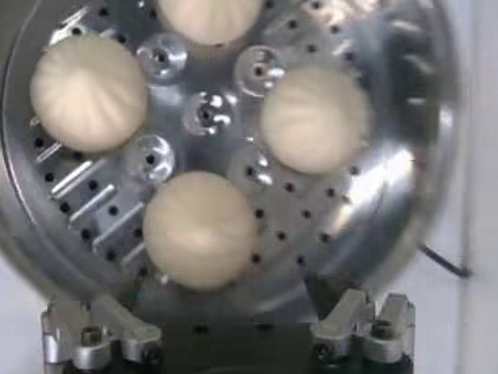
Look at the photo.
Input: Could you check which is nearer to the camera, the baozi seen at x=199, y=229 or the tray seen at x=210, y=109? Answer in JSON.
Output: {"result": "baozi"}
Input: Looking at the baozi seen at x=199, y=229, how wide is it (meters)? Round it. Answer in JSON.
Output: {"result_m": 0.07}
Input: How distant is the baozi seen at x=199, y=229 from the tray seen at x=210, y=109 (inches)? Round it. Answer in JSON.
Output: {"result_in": 4}
